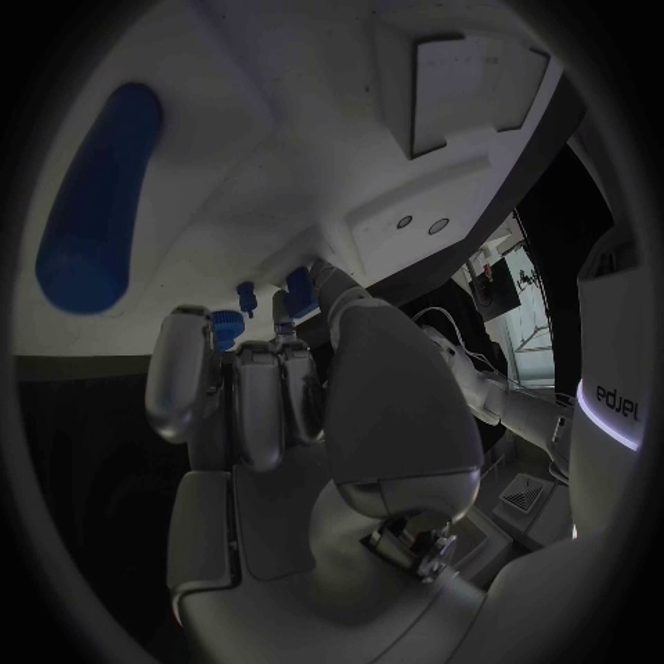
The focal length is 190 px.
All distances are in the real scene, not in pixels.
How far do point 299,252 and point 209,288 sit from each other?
0.226 feet

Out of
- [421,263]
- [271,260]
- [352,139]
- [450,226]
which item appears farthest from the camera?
[421,263]

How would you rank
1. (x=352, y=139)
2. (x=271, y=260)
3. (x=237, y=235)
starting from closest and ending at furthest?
1. (x=352, y=139)
2. (x=237, y=235)
3. (x=271, y=260)

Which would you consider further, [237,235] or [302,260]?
[302,260]

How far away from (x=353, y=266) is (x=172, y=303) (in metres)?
0.160

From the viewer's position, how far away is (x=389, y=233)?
0.133 metres

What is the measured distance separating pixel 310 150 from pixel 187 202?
49 millimetres

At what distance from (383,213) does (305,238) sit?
0.053 m

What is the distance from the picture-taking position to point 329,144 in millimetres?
62

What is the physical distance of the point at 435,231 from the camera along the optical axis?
0.506 feet

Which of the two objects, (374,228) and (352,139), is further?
(374,228)

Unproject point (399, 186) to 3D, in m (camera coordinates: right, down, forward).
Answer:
(0.043, -0.070, 0.094)

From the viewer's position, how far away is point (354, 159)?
0.236 feet

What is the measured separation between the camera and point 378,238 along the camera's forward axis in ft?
0.445

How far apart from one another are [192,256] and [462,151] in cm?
16.3

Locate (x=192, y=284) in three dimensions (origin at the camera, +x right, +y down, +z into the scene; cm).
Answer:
(-8.9, -2.5, 10.3)

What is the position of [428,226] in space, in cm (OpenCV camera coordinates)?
(8.9, -7.4, 14.0)

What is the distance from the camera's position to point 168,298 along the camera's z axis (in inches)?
3.94

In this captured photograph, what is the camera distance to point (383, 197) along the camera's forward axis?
0.327 feet

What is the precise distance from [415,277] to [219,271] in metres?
0.324

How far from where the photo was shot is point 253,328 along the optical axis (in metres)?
0.229

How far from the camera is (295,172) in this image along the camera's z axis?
69 mm
